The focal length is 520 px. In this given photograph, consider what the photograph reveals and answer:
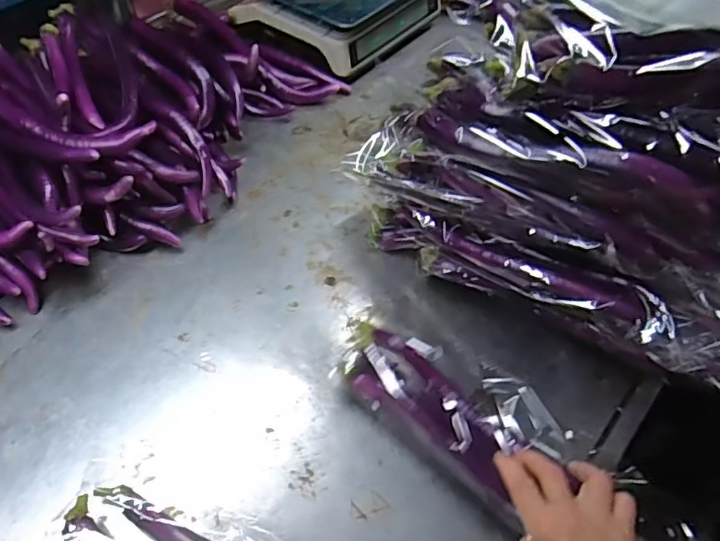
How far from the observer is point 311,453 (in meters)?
0.558

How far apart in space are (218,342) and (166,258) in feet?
0.557

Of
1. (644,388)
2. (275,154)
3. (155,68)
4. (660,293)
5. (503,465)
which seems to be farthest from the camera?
(275,154)

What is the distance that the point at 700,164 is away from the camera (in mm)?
506

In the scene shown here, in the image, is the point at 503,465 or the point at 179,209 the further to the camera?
the point at 179,209

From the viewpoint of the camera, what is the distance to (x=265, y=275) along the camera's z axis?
714mm

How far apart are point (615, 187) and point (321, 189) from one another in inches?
16.81

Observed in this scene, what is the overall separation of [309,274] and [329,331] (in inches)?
3.77

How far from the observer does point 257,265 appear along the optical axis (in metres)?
0.724

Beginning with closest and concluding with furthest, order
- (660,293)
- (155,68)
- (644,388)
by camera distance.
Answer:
(660,293), (644,388), (155,68)

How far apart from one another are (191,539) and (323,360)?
25.4 cm

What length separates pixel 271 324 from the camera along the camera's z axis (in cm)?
66.3

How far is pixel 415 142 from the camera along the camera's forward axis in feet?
2.127

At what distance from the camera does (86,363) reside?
23.32 inches

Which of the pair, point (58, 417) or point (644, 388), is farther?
point (644, 388)

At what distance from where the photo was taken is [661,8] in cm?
140.7

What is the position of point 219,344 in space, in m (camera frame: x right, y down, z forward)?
(-0.178, 0.094, 0.632)

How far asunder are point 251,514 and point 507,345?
0.378 meters

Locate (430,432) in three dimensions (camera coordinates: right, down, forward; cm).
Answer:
(6.8, 16.4, 53.4)

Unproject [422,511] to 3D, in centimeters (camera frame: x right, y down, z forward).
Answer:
(6.1, 24.9, 53.8)

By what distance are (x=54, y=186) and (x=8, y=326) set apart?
19.2 cm

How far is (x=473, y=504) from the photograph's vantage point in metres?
0.549

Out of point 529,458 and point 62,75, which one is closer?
point 529,458
